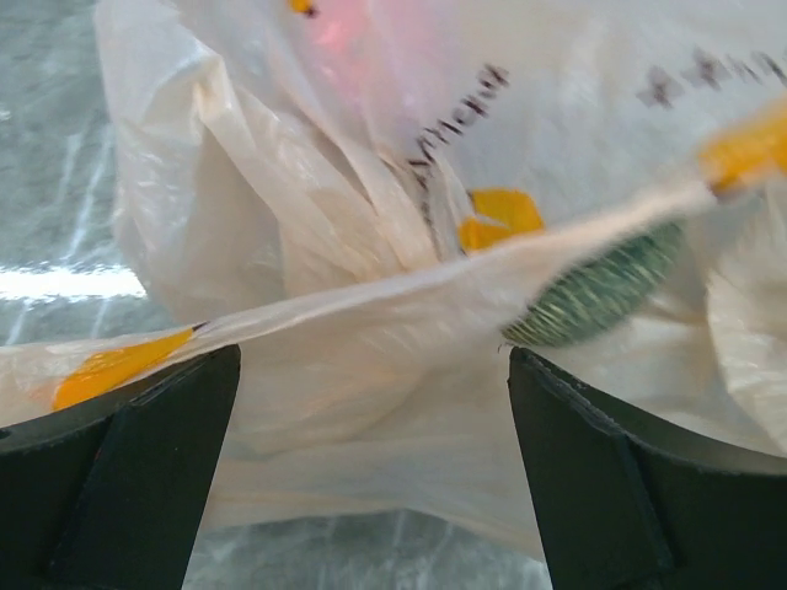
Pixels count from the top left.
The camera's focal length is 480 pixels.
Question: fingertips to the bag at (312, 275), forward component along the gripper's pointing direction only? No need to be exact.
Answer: 4 centimeters.

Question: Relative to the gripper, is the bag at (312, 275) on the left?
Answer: Yes.

